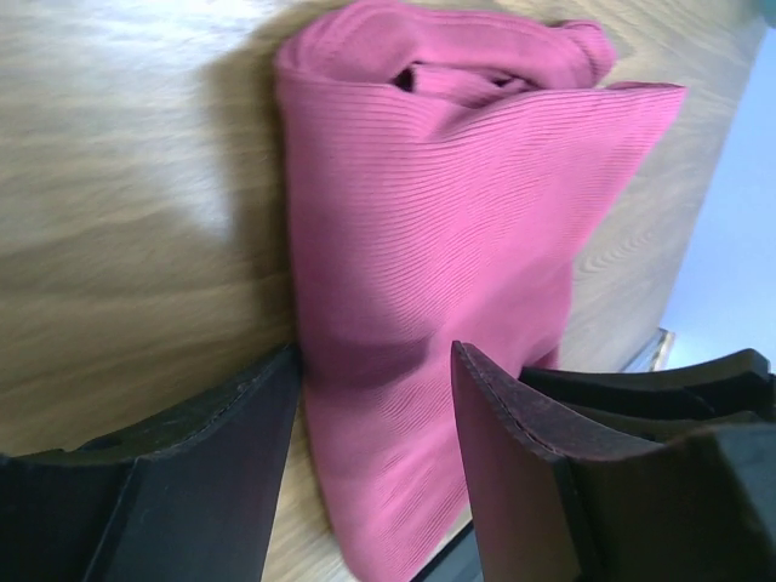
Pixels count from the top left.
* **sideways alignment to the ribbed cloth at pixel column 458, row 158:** Right: 1.0 in.
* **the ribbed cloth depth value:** 5.1 in.
